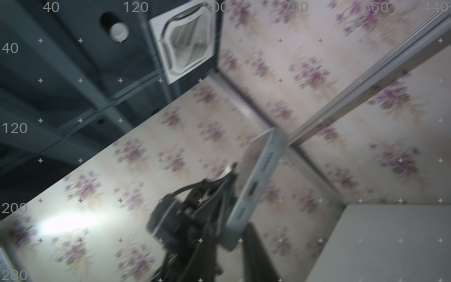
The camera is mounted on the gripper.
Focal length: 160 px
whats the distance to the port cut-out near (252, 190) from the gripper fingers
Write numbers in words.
three centimetres
